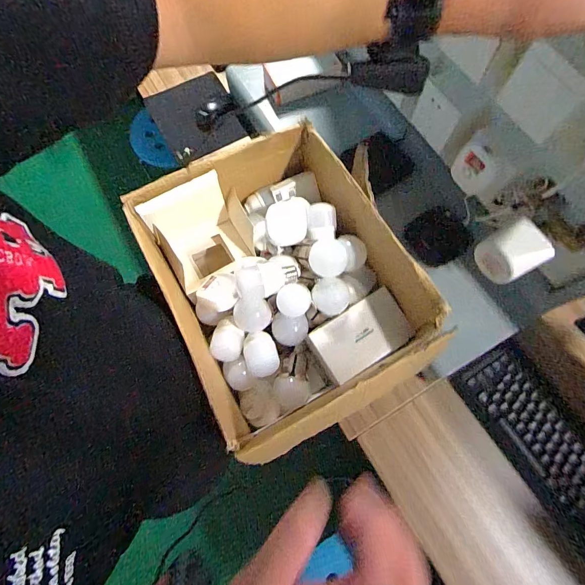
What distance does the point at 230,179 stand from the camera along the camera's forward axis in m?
0.581

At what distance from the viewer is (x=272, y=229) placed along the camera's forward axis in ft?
1.851

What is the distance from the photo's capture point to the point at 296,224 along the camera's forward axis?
1.853ft

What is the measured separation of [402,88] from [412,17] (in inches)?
2.65

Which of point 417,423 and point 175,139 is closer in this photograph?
point 417,423

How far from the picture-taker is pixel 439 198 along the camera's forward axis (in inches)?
26.48

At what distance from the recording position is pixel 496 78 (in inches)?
17.95

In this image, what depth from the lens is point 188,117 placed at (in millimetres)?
848

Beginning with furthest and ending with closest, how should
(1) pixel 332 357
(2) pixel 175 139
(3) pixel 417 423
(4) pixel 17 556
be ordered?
(2) pixel 175 139 → (3) pixel 417 423 → (1) pixel 332 357 → (4) pixel 17 556

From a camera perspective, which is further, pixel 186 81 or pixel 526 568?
pixel 186 81

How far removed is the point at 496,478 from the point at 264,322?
0.476 meters

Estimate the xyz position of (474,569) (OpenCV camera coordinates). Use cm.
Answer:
(28.7, 43.8, 54.7)

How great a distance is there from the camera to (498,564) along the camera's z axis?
554mm

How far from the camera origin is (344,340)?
0.538 meters

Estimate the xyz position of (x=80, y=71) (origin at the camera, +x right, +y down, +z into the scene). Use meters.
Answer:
(-0.143, -0.149, 0.232)

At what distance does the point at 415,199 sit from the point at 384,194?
6.2 cm

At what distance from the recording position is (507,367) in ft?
2.055

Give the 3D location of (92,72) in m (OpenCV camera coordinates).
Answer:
(-0.137, -0.151, 0.235)

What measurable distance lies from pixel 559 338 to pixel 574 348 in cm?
3.0

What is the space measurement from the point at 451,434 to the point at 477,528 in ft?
0.461

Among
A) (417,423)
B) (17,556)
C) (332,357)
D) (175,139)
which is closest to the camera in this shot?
(17,556)

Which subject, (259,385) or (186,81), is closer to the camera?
(259,385)

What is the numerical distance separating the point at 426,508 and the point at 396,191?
1.869ft
